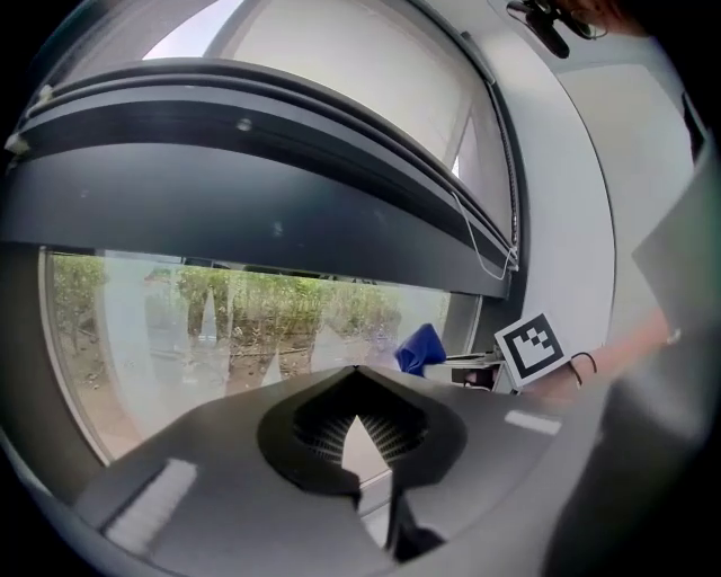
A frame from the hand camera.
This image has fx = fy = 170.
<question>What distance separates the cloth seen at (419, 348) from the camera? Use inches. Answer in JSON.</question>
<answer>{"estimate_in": 9.4}</answer>
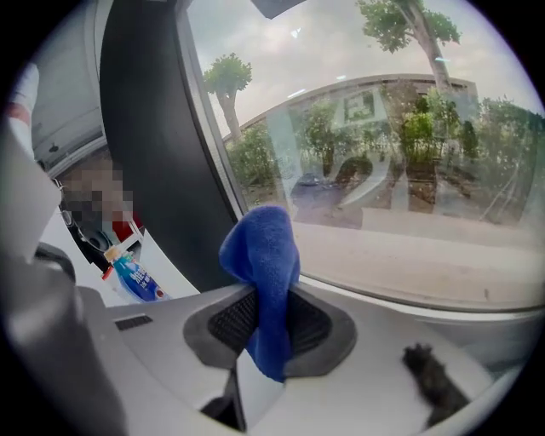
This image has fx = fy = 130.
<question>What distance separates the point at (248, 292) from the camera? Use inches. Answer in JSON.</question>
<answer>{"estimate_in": 3.2}</answer>
